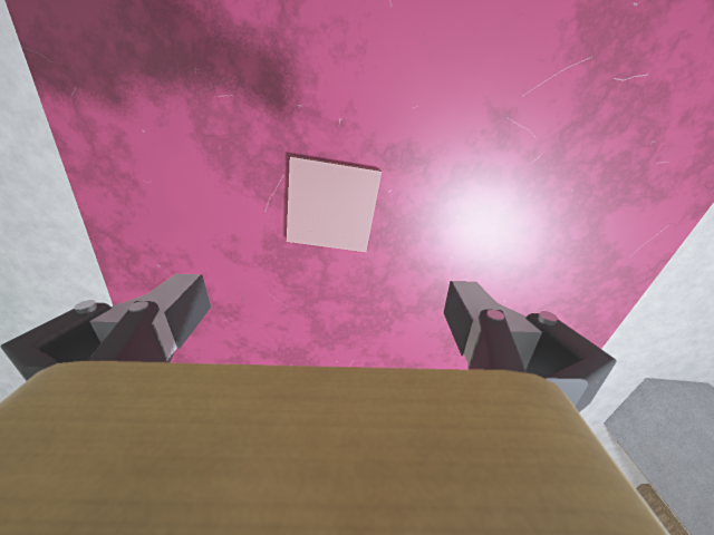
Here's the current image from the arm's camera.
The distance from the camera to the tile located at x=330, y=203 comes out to 225 millimetres.
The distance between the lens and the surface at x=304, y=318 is 289 millimetres.
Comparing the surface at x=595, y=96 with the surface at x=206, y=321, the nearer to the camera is the surface at x=595, y=96.
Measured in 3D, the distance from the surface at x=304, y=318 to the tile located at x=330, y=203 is 125 millimetres.
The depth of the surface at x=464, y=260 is 260 millimetres.
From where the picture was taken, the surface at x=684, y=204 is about 237 millimetres away.
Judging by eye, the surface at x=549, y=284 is 275 millimetres from the camera.
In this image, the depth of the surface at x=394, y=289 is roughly 274 millimetres.
